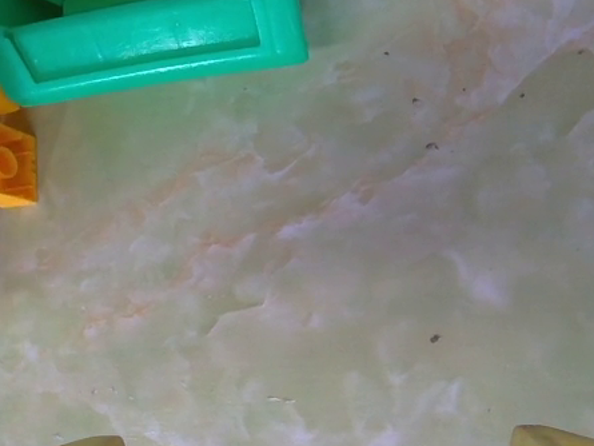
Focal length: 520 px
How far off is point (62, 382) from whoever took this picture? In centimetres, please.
22.4
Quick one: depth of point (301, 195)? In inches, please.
8.2
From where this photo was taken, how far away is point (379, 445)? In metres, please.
0.187
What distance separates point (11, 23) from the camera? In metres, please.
0.198
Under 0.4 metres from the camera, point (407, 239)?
Yep.
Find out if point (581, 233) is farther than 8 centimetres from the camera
Yep.
